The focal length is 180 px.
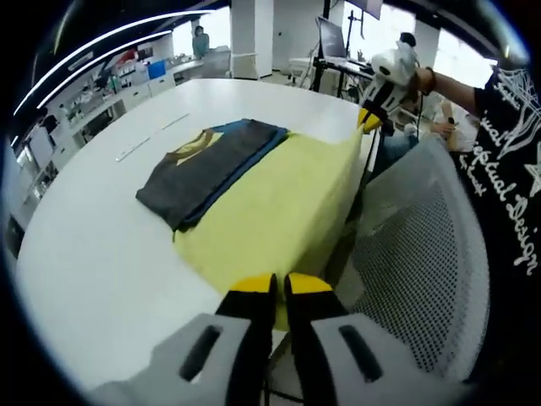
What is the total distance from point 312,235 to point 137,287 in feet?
0.836

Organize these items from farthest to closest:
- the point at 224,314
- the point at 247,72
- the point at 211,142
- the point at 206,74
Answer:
the point at 247,72
the point at 206,74
the point at 211,142
the point at 224,314

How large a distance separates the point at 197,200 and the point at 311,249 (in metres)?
0.201

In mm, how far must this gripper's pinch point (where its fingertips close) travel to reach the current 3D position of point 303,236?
38

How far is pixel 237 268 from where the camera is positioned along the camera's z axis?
0.210m

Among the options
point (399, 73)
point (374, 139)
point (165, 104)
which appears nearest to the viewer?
point (399, 73)

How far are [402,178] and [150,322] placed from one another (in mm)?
399

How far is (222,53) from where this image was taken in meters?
1.927

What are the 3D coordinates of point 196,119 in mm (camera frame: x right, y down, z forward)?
(-258, -251, 482)

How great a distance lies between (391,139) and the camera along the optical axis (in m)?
0.838

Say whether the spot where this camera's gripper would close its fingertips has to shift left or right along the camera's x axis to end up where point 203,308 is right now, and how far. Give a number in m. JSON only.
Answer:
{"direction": "left", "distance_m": 0.089}

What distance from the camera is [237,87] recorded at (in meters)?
0.707

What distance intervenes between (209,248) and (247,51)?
466.9 centimetres

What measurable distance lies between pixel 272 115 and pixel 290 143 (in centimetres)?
16.6

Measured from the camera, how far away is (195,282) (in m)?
0.194

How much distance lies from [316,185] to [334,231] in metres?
0.139

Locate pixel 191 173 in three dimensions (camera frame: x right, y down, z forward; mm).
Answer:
(-166, -48, 310)

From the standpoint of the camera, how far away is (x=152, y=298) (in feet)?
0.557

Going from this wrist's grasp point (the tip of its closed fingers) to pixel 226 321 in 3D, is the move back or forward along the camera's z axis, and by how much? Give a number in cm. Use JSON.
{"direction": "back", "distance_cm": 6.5}

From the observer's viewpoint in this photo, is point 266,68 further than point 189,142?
Yes

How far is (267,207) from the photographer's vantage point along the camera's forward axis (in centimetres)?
27.3

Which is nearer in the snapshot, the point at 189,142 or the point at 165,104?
the point at 189,142

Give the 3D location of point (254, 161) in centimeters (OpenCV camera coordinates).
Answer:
(-4.7, -7.2, 33.8)

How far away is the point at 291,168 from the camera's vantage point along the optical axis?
331mm

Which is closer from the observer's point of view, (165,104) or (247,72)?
(165,104)

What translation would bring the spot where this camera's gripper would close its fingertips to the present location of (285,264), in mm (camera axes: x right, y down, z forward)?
(8, -2, 3)

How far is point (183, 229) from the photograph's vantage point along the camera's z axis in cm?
24.0
